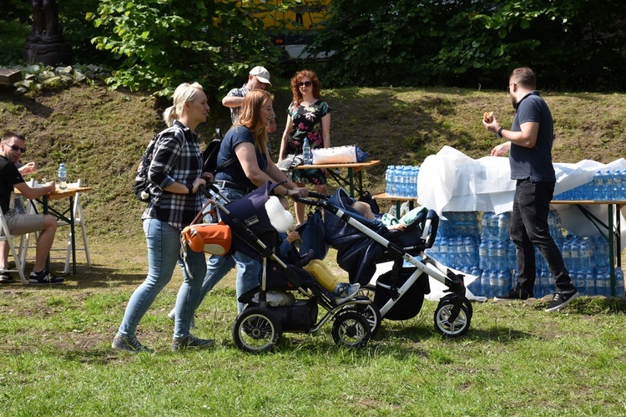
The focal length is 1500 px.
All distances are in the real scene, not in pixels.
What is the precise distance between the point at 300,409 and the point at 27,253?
10649mm

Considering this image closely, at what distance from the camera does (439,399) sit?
25.4 feet

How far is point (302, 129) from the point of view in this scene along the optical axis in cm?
1730

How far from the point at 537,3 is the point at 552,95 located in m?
1.55

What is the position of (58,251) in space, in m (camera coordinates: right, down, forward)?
(-3.30, 0.56, 19.50)

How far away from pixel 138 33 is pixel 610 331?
1372 centimetres

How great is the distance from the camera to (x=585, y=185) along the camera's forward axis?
1282cm

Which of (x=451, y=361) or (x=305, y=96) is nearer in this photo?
(x=451, y=361)

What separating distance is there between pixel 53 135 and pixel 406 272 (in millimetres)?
14452

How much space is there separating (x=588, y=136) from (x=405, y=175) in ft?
27.5

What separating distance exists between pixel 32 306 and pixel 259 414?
6.04 m

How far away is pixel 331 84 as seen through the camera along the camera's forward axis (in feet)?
89.9

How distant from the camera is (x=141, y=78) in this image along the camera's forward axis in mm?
23876

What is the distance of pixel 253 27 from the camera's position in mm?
23820

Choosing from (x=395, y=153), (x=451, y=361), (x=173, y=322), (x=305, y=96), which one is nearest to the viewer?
(x=451, y=361)

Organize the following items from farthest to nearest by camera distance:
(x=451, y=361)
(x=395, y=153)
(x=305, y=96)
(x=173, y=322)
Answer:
(x=395, y=153) → (x=305, y=96) → (x=173, y=322) → (x=451, y=361)

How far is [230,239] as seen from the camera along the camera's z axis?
9.35 meters

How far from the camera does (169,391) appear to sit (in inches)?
320

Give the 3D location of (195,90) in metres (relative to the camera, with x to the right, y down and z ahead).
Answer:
(-0.76, -0.76, 9.76)

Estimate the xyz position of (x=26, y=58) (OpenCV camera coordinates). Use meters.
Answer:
(-5.17, -2.71, 27.14)

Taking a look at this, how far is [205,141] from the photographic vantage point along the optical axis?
78.8ft

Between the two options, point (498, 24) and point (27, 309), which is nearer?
point (27, 309)
